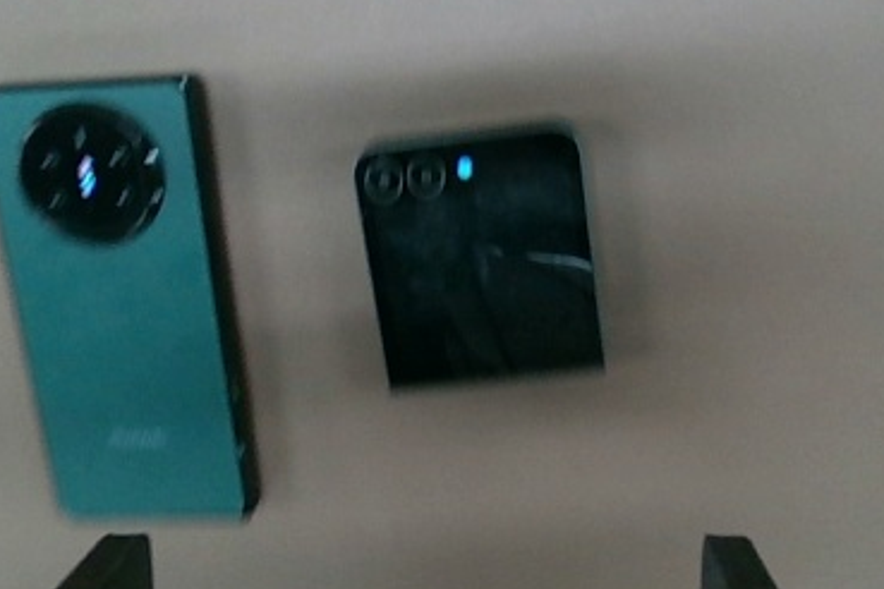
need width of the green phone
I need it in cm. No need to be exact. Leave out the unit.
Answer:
7
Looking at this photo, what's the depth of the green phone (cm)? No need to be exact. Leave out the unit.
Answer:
29
